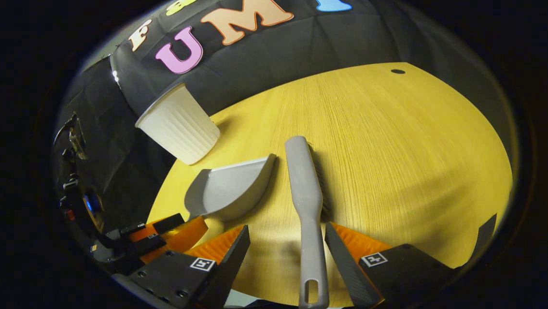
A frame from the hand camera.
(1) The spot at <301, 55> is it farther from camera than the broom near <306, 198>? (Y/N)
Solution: Y
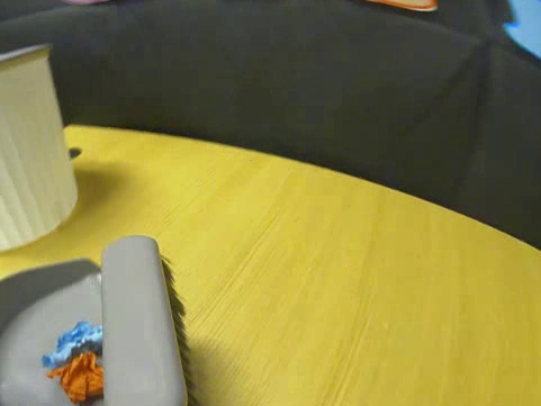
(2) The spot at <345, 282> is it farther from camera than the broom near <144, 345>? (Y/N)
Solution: Y
